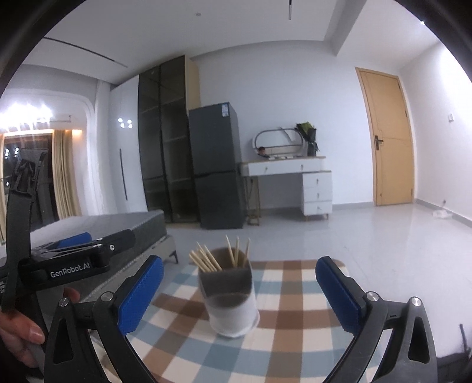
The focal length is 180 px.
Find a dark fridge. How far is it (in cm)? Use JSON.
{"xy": [214, 124], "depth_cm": 180.2}
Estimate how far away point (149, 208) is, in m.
2.289
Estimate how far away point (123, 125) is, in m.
2.086
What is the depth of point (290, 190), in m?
2.375
